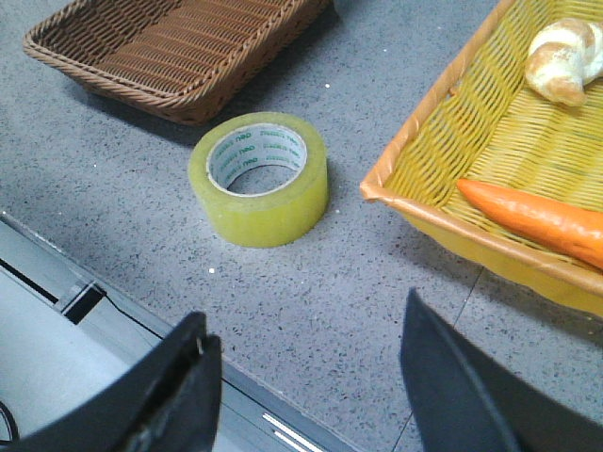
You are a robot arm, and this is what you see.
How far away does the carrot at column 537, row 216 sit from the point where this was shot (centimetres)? The camera sees the carrot at column 537, row 216 at a depth of 31.0 cm.
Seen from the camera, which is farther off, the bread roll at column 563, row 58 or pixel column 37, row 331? Out of the bread roll at column 563, row 58 and pixel column 37, row 331, the one further from the camera is pixel column 37, row 331.
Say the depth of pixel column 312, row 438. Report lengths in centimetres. The z-distance from the camera to pixel column 312, row 438 is 30.6 cm.
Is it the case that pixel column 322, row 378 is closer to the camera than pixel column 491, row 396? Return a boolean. False
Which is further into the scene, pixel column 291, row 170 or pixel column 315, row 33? Depth comparison of pixel column 291, row 170 and pixel column 315, row 33: the farther is pixel column 315, row 33.
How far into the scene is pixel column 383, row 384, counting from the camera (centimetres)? The depth of pixel column 383, row 384 is 29.9 cm.
